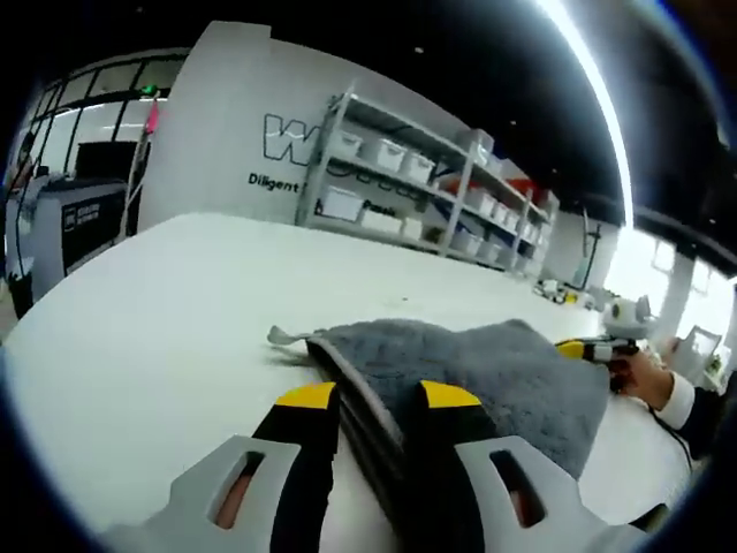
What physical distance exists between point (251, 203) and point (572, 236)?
6271 mm

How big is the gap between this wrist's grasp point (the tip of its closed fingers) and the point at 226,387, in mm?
95

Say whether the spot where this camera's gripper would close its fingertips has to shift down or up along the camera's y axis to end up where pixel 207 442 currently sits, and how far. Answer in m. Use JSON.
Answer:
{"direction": "down", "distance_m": 0.037}

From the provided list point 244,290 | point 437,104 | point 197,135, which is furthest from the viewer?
point 437,104

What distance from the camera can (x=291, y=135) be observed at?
210.9cm

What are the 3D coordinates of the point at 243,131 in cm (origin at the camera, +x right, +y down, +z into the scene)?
(-126.6, -141.2, 184.4)

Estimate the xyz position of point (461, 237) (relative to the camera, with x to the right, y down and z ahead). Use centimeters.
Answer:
(117.2, -50.9, 308.1)

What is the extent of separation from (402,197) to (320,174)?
1.370 metres

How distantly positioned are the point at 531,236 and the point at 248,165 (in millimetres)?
4222

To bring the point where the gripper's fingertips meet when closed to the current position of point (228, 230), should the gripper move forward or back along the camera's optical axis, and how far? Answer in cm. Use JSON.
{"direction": "forward", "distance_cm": 37.8}

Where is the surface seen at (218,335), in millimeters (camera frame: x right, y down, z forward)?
(-129, 50, 171)

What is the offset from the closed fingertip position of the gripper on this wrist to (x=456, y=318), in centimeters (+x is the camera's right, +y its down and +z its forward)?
(13.7, 1.7, 24.9)

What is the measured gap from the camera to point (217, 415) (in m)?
0.103

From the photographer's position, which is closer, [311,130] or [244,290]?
[244,290]

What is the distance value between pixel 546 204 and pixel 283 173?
15.888 feet

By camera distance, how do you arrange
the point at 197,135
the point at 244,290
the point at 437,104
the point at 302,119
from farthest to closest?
the point at 437,104 > the point at 302,119 > the point at 197,135 > the point at 244,290

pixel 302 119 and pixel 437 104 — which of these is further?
pixel 437 104

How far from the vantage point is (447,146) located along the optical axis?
7.450 ft

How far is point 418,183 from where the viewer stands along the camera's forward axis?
85.38 inches

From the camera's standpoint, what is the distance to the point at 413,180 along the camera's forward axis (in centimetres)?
214.3

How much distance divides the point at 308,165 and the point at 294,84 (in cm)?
96.0

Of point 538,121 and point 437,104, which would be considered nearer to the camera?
point 538,121

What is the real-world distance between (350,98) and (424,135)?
88.8cm

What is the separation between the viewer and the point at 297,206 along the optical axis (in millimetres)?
2430

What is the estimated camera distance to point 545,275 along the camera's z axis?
15.782ft

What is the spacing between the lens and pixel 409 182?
2125 mm

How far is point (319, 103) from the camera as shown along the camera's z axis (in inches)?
82.39
